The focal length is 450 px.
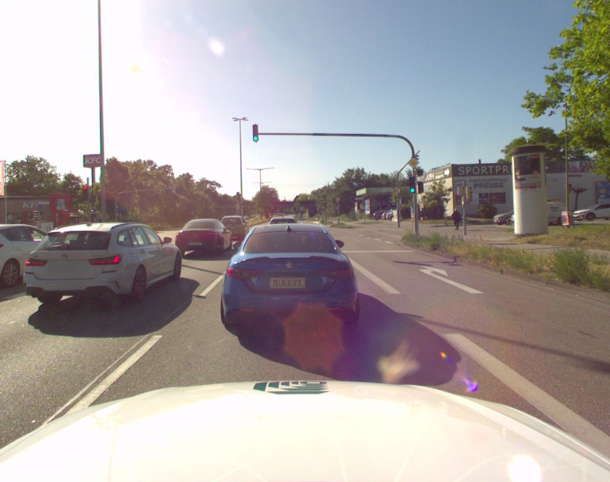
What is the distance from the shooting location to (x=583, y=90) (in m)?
12.3

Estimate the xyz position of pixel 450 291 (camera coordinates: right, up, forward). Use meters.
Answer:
(2.87, -0.97, 9.21)

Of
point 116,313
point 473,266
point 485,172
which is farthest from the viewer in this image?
point 485,172

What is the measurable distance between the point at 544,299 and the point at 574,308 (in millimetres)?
754

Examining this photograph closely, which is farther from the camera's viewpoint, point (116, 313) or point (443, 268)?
point (443, 268)

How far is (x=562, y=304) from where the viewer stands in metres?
7.88

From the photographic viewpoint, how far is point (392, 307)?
7.56 meters

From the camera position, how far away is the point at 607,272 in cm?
836

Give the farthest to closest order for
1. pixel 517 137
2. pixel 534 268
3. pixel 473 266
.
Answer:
pixel 517 137 → pixel 473 266 → pixel 534 268

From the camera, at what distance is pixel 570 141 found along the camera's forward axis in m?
16.8

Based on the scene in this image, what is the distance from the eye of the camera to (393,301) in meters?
8.08

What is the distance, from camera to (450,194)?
54334mm

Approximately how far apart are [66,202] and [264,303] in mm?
78076

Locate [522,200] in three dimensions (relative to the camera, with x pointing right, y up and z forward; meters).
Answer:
(9.68, 1.85, 20.53)

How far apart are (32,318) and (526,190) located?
19748 mm

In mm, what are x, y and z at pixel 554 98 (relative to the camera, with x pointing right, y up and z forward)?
(12593, 7174, 22998)

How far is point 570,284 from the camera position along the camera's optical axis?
29.8 ft

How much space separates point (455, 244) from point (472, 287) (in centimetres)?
806

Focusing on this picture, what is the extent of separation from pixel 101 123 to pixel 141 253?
17.6m

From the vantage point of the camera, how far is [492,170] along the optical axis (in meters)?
53.3

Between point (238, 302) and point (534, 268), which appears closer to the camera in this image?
point (238, 302)

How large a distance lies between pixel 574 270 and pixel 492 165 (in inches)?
1893

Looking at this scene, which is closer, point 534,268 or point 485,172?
point 534,268
